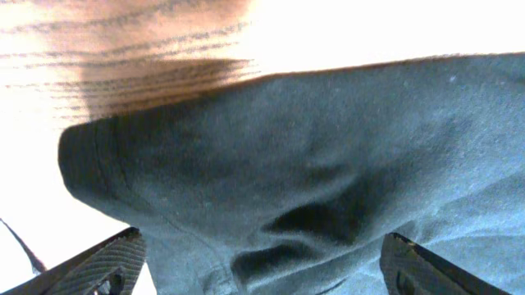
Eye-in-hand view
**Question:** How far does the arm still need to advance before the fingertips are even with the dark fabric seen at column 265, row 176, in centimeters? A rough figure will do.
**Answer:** ~4 cm

